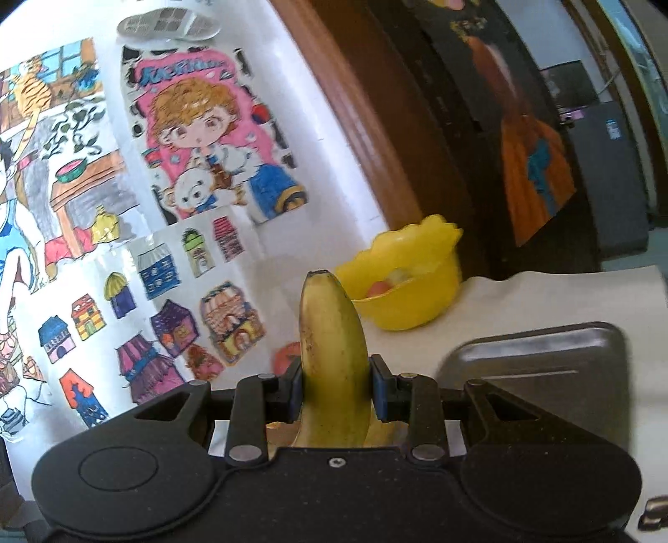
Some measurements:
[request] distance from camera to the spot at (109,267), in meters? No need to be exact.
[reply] 0.31 m
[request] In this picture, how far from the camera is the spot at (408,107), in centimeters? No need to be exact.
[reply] 55 cm
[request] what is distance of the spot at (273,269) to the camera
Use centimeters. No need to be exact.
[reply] 49 cm
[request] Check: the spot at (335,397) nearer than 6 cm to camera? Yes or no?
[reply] no
